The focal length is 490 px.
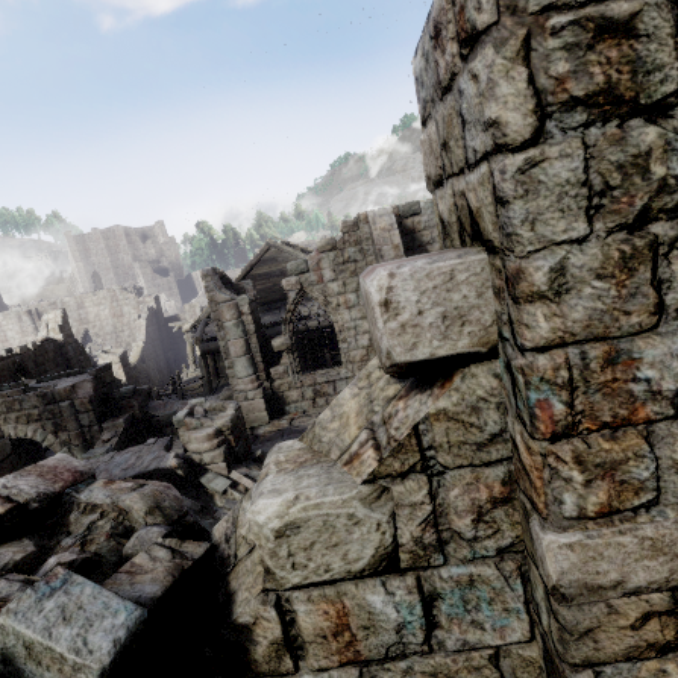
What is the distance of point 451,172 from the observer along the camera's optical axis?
2.26 metres

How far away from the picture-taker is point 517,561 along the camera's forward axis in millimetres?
2197

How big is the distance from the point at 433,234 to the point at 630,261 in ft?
48.3

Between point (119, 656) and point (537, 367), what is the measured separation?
1922 millimetres

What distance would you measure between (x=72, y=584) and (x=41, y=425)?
54.8 ft

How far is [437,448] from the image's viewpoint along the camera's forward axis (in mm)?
2096

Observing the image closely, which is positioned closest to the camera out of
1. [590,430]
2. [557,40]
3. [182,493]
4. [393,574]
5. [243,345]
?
[557,40]

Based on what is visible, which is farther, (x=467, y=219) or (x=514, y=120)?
(x=467, y=219)

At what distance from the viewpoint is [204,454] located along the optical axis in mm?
11150

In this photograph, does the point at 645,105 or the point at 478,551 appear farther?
the point at 478,551

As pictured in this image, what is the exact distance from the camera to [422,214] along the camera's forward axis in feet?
51.8

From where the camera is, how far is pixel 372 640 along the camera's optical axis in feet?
7.45

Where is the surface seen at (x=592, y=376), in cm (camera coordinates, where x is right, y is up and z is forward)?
(86, -14, 168)

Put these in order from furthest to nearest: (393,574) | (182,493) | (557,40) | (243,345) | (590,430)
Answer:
(243,345) > (182,493) > (393,574) > (590,430) > (557,40)

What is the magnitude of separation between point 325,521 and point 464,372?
0.90 meters

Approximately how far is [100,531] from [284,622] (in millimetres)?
1188

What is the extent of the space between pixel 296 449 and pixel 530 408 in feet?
4.51

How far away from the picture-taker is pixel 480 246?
2001 millimetres

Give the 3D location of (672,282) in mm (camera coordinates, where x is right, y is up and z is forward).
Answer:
(1073, 173, 1629)

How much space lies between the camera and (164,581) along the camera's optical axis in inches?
87.8

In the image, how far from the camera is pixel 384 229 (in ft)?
45.7

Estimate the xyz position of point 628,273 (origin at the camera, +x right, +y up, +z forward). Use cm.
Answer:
(93, 20, 162)

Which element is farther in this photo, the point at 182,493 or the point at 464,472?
the point at 182,493
